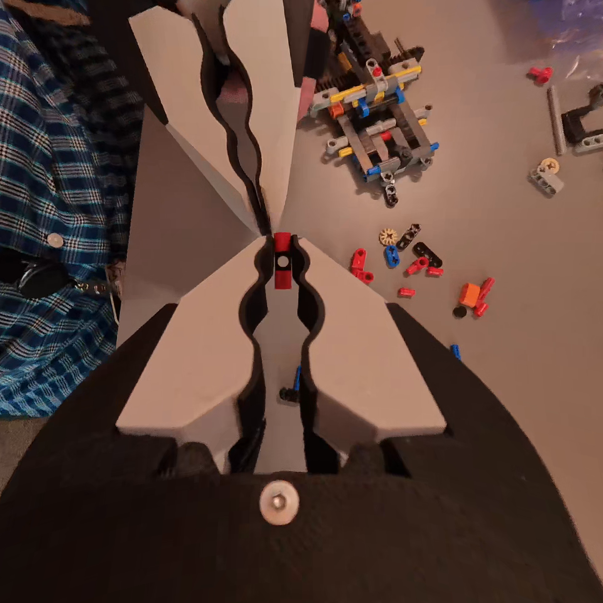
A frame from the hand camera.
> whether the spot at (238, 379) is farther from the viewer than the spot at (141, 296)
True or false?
False
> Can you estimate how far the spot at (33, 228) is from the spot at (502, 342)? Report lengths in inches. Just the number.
13.0
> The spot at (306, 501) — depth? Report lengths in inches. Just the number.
2.1
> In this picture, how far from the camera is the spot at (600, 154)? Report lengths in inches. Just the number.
10.0
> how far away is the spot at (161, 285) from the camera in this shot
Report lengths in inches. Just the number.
9.4
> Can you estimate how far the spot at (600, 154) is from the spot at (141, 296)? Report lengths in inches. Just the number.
14.0
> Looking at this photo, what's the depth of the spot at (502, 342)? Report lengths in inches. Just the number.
9.6
